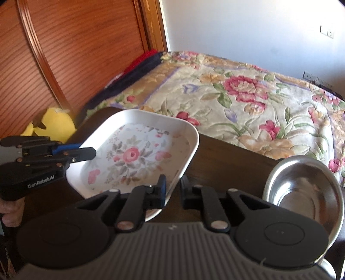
Distance of the wooden headboard at pixel (71, 42) from the lens?
0.548 meters
Give me the range from the camera to the spot at pixel (294, 47).
1.052 meters
I'm wondering how far the spot at pixel (193, 173) is from the spot at pixel (263, 174).
0.101 meters
Say how far the spot at pixel (150, 77) is from the wooden headboard at pixel (71, 42).
0.499 meters
What's nearer the camera in this picture, the spot at pixel (185, 32) or the spot at pixel (194, 195)?
The spot at pixel (194, 195)
For this image, determine the depth of the spot at pixel (71, 248).
0.037 meters
How far does the spot at pixel (263, 174) lie from the point of view of this shot?
0.199 meters
